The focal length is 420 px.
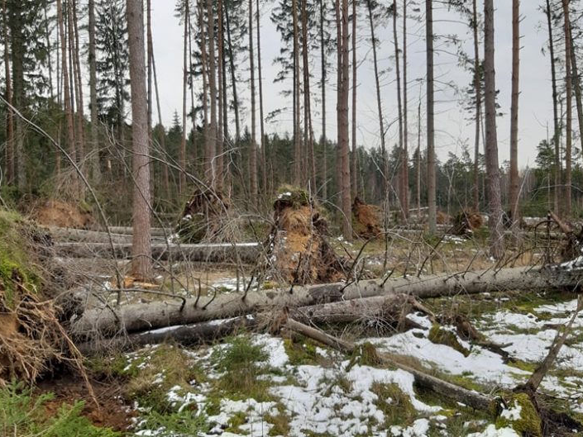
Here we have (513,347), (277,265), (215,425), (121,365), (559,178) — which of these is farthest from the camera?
(559,178)

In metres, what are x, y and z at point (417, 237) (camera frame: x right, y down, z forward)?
(1.91, 0.29, 6.35)

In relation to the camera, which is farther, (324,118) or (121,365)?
(324,118)

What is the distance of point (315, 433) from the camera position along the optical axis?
3240 millimetres

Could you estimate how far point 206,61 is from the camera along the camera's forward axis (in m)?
19.8

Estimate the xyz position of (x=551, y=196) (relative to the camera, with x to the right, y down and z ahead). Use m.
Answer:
(12.26, -1.05, 19.51)

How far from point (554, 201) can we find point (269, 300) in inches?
690

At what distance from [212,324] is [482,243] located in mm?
10631

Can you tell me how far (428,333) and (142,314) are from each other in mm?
3350

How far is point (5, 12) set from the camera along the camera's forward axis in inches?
673

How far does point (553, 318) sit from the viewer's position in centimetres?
603

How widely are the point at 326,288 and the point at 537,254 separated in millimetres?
6532

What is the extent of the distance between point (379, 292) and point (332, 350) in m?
1.46

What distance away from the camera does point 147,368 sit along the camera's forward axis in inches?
161

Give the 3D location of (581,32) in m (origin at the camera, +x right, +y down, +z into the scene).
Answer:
(11.82, -7.58, 16.79)

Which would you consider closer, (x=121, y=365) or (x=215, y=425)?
(x=215, y=425)

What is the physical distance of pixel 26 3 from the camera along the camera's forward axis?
59.2ft

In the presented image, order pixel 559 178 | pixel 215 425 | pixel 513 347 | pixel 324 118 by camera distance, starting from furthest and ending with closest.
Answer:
pixel 324 118, pixel 559 178, pixel 513 347, pixel 215 425

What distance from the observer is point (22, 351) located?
11.5 ft

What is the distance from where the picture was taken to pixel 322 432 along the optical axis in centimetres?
325

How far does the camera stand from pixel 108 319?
14.4 ft

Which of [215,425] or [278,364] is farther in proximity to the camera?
[278,364]

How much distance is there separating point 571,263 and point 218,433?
6.77m
